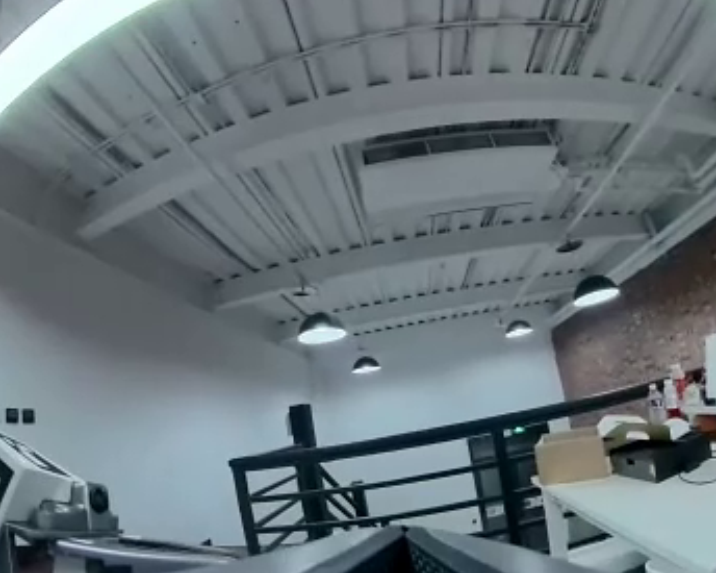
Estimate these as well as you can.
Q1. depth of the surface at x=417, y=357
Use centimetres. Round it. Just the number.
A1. 585

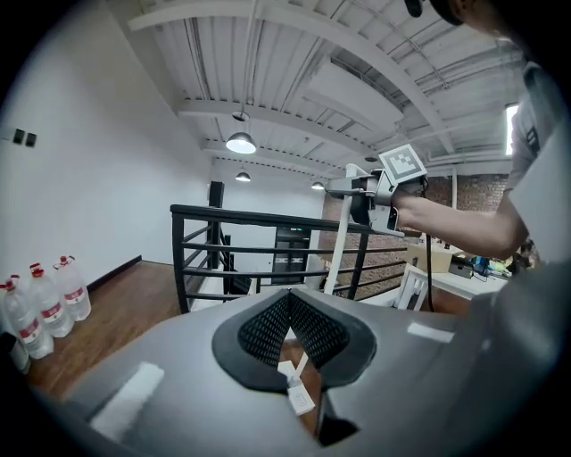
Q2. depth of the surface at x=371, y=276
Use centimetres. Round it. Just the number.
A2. 394

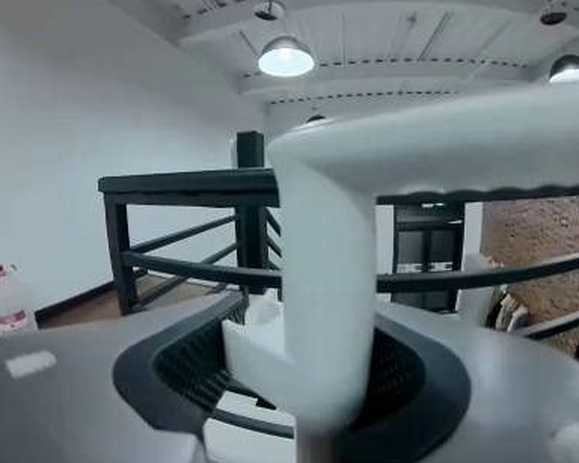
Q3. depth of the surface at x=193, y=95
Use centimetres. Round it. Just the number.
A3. 259

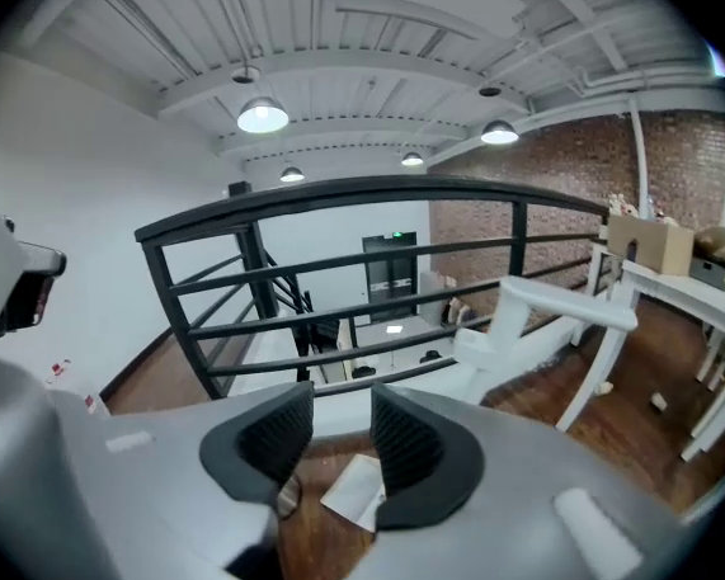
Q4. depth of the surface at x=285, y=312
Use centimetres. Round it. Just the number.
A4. 187

